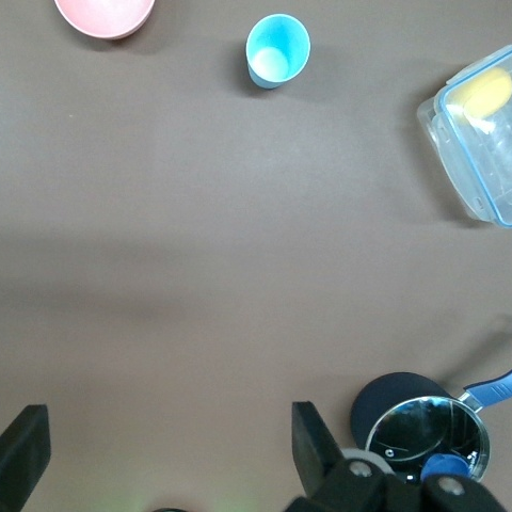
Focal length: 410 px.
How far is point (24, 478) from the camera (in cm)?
12.7
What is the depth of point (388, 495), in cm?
9.8
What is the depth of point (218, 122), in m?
0.585
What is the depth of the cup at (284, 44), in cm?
51.9
